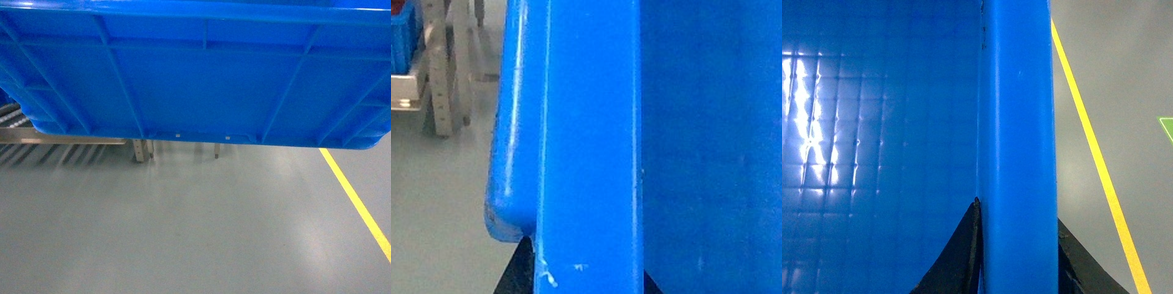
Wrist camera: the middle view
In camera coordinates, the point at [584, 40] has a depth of 79 mm.
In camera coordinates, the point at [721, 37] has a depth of 263 mm.
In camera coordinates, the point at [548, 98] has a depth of 77 mm.
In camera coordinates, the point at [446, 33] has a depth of 1399 mm.
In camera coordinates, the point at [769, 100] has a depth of 260 mm.
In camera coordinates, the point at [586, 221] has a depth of 73 mm.
